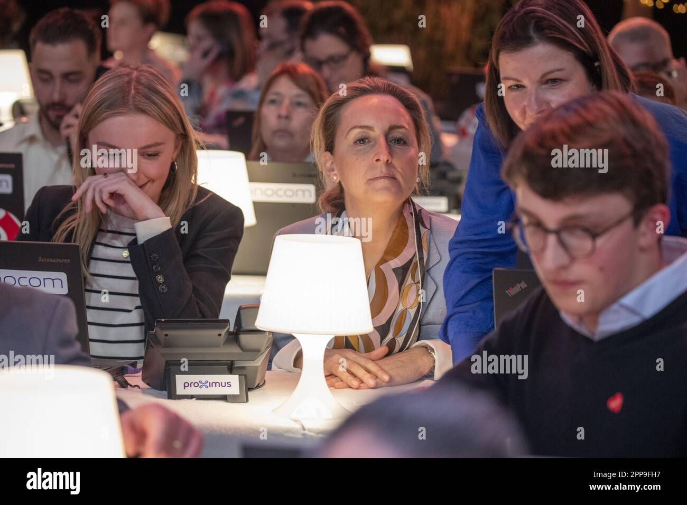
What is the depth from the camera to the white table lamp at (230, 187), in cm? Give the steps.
Edge pixels: (231, 150), (245, 226)
Physical size across the view ≈ 29.4 cm
Size in the image = sqrt((245 - 231)^2 + (226 - 150)^2) = 77 px
Focal length ≈ 930 px
Depth = focal length * physical size / size in the image = 930 * 29.4 / 77 = 355.1 cm
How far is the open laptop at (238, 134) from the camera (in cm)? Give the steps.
Edge pixels: (252, 110), (248, 159)
Physical size across the view ≈ 27.6 cm
Size in the image = sqrt((252 - 248)^2 + (159 - 110)^2) = 49 px
Depth = focal length * physical size / size in the image = 930 * 27.6 / 49 = 523.8 cm
